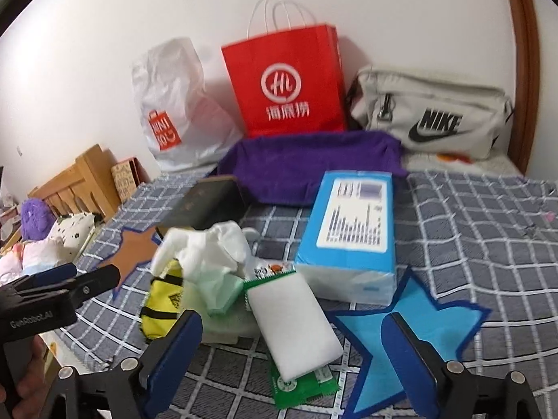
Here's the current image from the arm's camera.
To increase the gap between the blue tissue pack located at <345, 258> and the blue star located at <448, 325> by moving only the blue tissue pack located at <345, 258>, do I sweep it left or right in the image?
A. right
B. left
B.
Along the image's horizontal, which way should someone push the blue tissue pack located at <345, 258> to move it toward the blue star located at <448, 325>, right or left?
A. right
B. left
A.
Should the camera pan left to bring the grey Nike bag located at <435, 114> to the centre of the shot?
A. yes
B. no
B.
